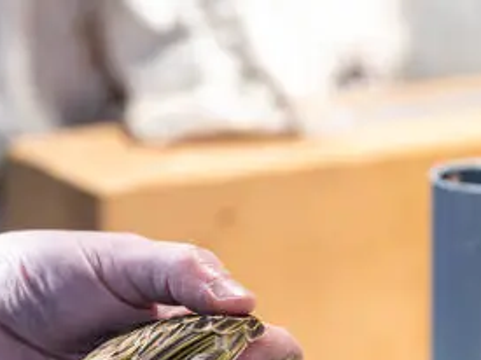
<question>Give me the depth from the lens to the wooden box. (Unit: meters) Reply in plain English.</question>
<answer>Relative to the camera, the wooden box sits at a depth of 1.99 m.</answer>
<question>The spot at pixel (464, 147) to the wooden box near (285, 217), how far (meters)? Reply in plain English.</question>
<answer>The segment joining the spot at pixel (464, 147) and the wooden box near (285, 217) has a length of 0.24 m.</answer>
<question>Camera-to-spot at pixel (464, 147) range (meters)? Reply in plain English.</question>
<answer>The z-distance from the camera to the spot at pixel (464, 147) is 2.18 m.</answer>
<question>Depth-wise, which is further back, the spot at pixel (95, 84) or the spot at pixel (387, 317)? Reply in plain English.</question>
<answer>Of the spot at pixel (95, 84) and the spot at pixel (387, 317), the camera is farther from the spot at pixel (95, 84).</answer>
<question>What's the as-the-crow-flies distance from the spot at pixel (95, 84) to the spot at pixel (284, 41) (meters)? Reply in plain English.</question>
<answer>A straight line from the spot at pixel (95, 84) to the spot at pixel (284, 41) would be 0.16 m long.</answer>
